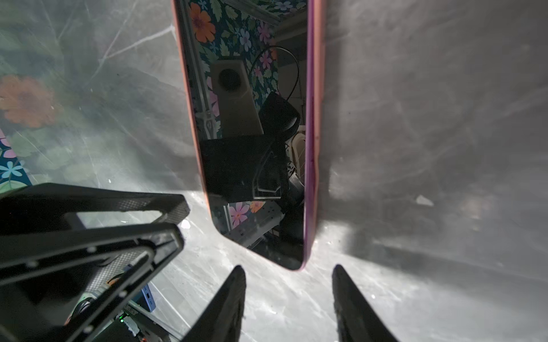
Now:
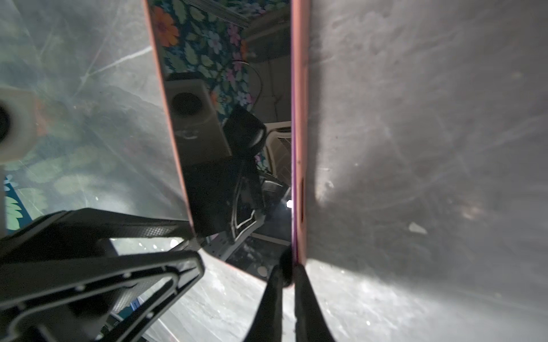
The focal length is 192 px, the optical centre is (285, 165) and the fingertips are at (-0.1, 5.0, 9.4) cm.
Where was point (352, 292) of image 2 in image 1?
[358, 266]
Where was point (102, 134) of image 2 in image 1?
[118, 117]
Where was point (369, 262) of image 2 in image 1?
[376, 235]
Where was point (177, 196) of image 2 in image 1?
[191, 176]
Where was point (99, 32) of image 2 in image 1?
[119, 14]
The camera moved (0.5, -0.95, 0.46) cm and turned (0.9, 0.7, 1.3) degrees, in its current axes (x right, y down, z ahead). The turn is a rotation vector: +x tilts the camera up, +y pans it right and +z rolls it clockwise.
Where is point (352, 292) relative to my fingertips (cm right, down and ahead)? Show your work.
Match in image 1: (358, 266)
Lens distortion: small
Corrected for the turn = (358, 266) rotated by (-0.9, -0.7, -1.3) degrees = (358, 268)
Shift in y = 268 − 292 = -24 px
Pixels from centre = 268 − 165 = 103 px
Depth = (focal length × move down − pixels from centre × move ahead) ÷ shift = (192 × (-0.95) − 103 × 0.46) ÷ (-24) = (-182.4 − 47.38) ÷ (-24) = -229.78 ÷ (-24) = 9.6 cm
Right of the camera ≈ 3.3 cm
Down from the camera ≈ 6.0 cm
From the fingertips = (right, down, depth) − fingertips = (3.3, 6.0, 9.6) − (-0.1, 5.0, 9.4) = (3.4, 1.0, 0.2) cm
Between the fingers? maybe
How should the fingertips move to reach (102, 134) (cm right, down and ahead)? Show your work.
Match in image 1: (118, 117)
Lens distortion: small
Corrected for the turn = (118, 117) rotated by (-0.9, -0.7, -1.3) degrees = (113, 124)
Shift in x = 113 − 102 = 11 px
Pixels from centre = 113 − 285 = -172 px
Depth = (focal length × move right − pixels from centre × move ahead) ÷ shift = (192 × 0.5 − (-172) × 0.46) ÷ 11 = (96 − (-79.12)) ÷ 11 = 175.12 ÷ 11 = 15.9 cm
Right of the camera ≈ -15.2 cm
Down from the camera ≈ -2.4 cm
From the fingertips = (right, down, depth) − fingertips = (-15.2, -2.4, 15.9) − (-0.1, 5.0, 9.4) = (-15.1, -7.4, 6.5) cm
Between the fingers? no
